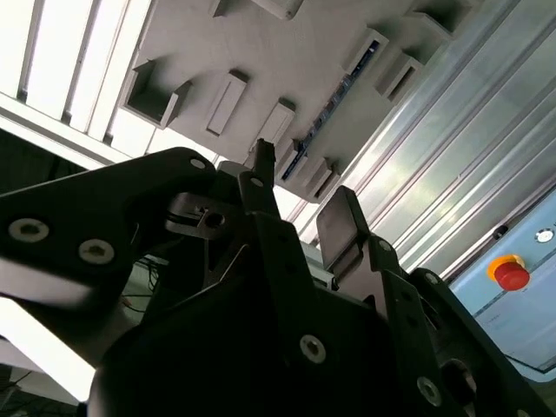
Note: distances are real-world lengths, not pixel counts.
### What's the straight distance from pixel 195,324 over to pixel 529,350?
~517 mm

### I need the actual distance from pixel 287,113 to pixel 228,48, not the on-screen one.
~71 mm

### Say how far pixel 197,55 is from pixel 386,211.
~238 mm

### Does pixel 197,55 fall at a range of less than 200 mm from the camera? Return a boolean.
false

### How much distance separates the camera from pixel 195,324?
~68 mm

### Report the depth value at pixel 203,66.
~287 mm

